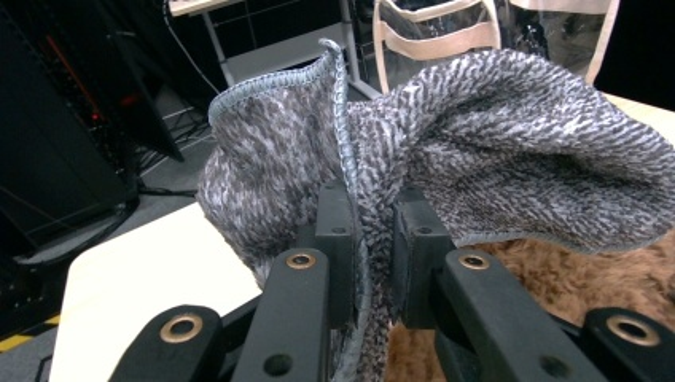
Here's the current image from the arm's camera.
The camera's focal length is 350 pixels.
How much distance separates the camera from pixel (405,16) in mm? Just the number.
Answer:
393
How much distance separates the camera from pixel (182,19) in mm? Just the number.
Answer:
1785
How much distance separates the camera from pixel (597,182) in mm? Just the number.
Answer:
116
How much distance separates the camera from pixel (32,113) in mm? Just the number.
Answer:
1276
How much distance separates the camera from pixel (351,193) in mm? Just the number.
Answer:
94
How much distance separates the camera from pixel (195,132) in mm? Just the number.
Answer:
2162
